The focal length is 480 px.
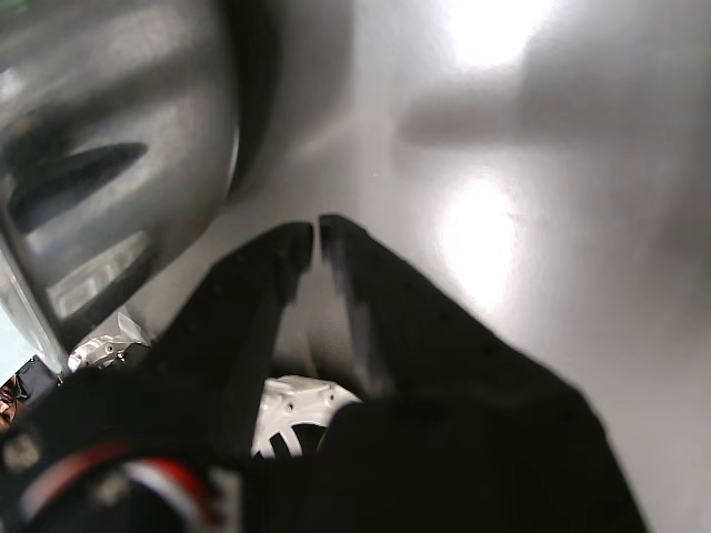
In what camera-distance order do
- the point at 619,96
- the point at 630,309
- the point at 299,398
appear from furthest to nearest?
1. the point at 299,398
2. the point at 630,309
3. the point at 619,96

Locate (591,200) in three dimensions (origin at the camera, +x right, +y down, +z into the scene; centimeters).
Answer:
(6.5, -1.8, 11.1)

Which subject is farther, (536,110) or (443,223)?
(443,223)

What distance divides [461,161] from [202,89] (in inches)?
3.04

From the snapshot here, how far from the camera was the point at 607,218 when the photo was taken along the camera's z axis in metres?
0.111

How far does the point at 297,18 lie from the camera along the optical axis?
128 millimetres

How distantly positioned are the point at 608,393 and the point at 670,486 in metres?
0.067

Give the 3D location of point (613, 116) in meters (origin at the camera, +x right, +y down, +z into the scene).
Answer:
(0.064, -0.037, 0.094)

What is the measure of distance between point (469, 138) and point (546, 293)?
0.053m

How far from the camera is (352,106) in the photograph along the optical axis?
0.138 metres

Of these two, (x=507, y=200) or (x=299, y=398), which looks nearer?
(x=507, y=200)

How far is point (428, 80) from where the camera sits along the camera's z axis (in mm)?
119

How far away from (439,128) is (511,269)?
0.158 ft

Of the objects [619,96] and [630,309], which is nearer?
[619,96]

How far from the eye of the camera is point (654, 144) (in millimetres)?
91

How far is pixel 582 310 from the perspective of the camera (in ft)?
0.431

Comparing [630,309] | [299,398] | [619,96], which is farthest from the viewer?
[299,398]

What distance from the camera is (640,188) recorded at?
0.099 m

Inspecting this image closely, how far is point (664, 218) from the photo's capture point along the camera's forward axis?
0.099 m

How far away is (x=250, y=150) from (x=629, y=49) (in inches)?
5.39

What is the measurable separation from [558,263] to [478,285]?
0.031 meters

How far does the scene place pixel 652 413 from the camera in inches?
5.22

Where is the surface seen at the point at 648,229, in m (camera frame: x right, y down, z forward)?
(0.080, -0.011, 0.104)
